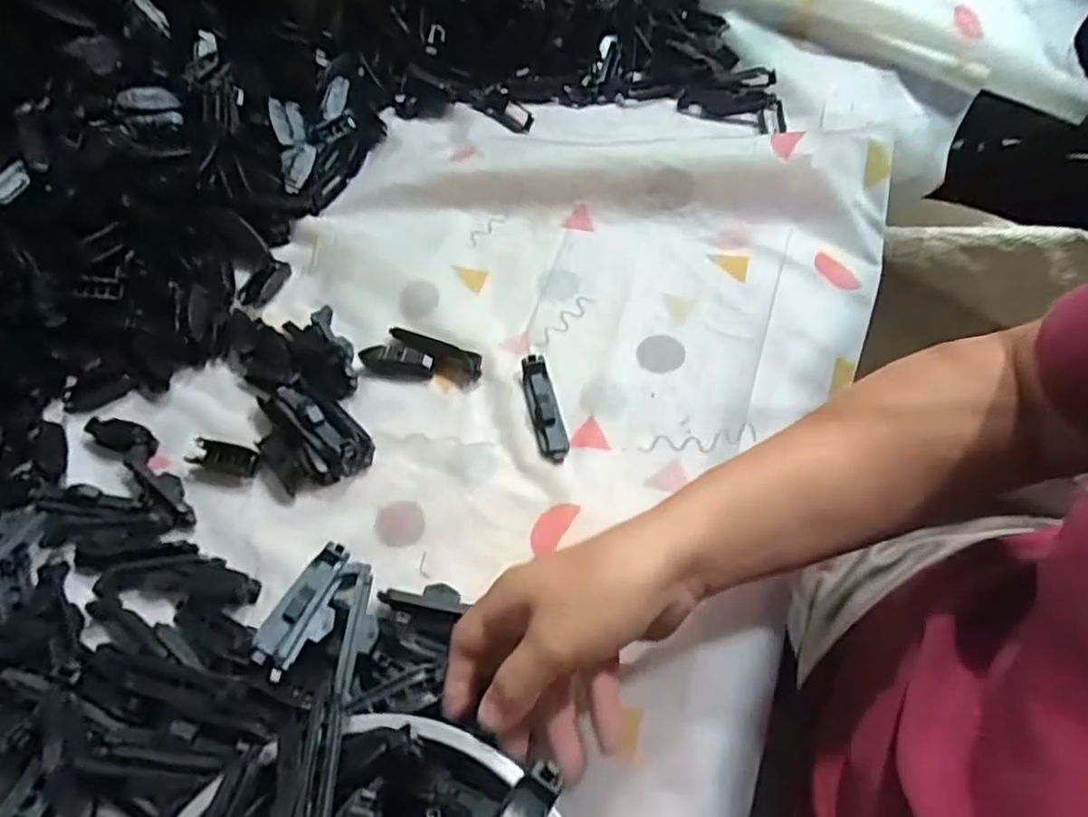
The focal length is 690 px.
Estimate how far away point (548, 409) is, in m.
0.443
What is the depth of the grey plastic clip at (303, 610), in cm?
38.1
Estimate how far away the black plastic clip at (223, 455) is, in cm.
45.4
